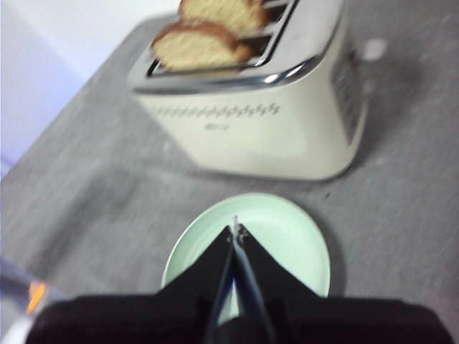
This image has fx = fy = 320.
Distance, please: fingertips to the bread seen at (191, 44). Report lengths in metres. Answer in JSON. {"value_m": 0.246}
Distance, please: fingertips to the mint-green plate seen at (282, 227). Report lengths in metres. Answer in JSON. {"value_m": 0.274}
Distance, please: fingertips to the toaster seen at (282, 114). Report lengths in metres. Answer in JSON. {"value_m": 0.200}
